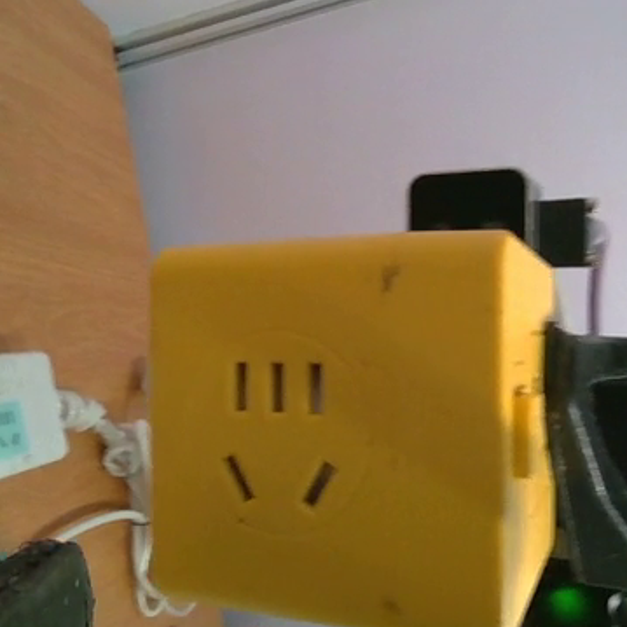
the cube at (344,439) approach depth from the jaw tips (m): 0.011
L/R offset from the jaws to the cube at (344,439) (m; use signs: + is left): +0.004
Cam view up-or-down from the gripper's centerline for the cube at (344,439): up
